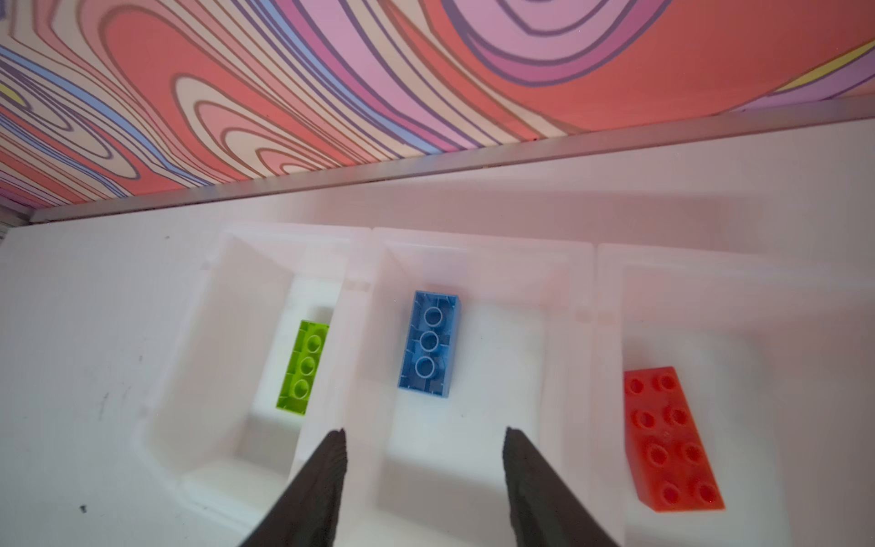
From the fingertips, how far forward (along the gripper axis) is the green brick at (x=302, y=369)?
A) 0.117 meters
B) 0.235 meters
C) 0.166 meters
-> A)
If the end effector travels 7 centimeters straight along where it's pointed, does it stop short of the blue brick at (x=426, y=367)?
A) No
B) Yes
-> B)
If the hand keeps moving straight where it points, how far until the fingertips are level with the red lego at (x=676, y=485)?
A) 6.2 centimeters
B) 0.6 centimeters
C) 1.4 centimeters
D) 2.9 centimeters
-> D)
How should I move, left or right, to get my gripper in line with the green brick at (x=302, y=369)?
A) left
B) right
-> A)
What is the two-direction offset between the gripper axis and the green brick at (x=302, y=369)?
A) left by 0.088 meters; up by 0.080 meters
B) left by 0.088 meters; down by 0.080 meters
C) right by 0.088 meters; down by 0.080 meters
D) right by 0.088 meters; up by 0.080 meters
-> B)
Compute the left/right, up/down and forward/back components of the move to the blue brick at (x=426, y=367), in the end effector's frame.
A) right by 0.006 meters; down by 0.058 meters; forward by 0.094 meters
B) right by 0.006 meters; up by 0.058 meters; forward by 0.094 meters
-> A)
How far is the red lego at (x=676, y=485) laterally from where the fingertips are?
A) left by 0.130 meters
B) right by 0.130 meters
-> B)
